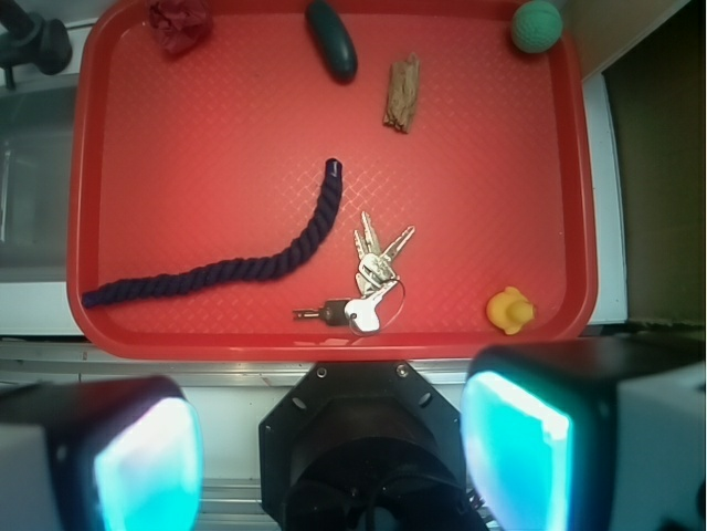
1. Say how far the surface at (x=130, y=335) is from the surface at (x=487, y=25). Tell me briefly.
approx 0.39 m
2. Find the duck. Give the pixel, then the depth in meters.
(x=508, y=310), 0.27 m
3. Tell me the distance from the viewpoint to the keys. Tell me briefly.
Around 0.28 m.
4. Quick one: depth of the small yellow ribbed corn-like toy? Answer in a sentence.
I don't see the small yellow ribbed corn-like toy anywhere in the frame.
5. How far apart are the surface at (x=473, y=264) and the surface at (x=66, y=250) in real space, point to point? Answer in a sentence.
The distance is about 0.31 m.
